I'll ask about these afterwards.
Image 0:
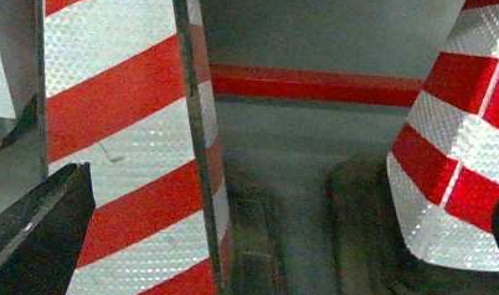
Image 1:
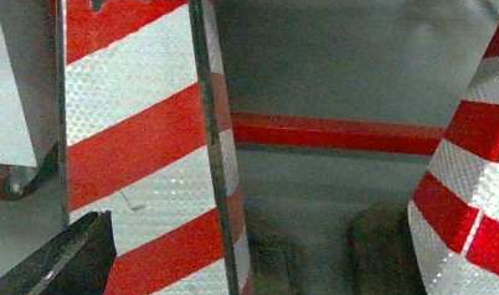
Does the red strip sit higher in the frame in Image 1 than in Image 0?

no

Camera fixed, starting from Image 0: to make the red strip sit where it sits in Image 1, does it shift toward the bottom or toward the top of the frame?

toward the bottom

